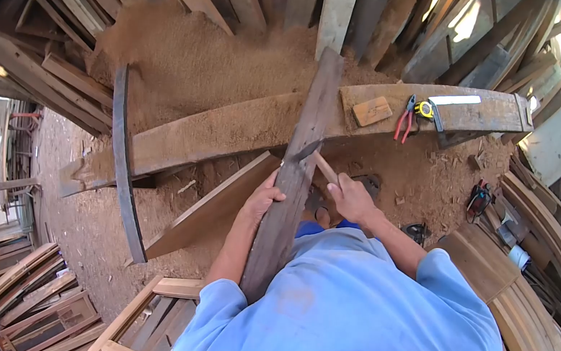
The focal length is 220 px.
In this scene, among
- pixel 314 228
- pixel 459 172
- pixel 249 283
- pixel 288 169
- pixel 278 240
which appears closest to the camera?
pixel 249 283

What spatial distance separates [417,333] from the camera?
16.3 cm

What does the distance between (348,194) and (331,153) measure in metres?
0.88

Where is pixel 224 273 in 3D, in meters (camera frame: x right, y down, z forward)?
(-0.118, 0.204, 0.424)

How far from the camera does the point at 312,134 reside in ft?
1.97

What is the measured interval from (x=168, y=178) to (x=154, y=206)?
303mm

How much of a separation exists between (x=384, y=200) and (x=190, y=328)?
1.28 meters

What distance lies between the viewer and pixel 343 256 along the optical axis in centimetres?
38.5

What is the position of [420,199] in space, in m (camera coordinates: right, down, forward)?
(0.902, 0.137, 1.220)

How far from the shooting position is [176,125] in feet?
2.57

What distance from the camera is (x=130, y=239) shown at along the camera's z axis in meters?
0.79

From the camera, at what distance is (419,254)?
37.7 centimetres

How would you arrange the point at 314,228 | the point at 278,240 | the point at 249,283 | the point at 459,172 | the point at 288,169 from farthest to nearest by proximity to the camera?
the point at 459,172, the point at 314,228, the point at 288,169, the point at 278,240, the point at 249,283

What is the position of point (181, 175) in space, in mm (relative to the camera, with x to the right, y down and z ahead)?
(-691, -7, 1453)

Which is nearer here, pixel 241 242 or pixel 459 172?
pixel 241 242

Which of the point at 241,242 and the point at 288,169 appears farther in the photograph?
the point at 288,169

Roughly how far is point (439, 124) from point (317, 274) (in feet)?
2.29

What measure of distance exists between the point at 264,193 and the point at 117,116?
847 millimetres

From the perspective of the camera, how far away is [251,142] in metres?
0.74

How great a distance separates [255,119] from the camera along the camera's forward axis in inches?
28.78

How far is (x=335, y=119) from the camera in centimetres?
71.4

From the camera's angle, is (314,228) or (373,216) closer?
(373,216)

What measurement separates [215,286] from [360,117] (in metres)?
0.62
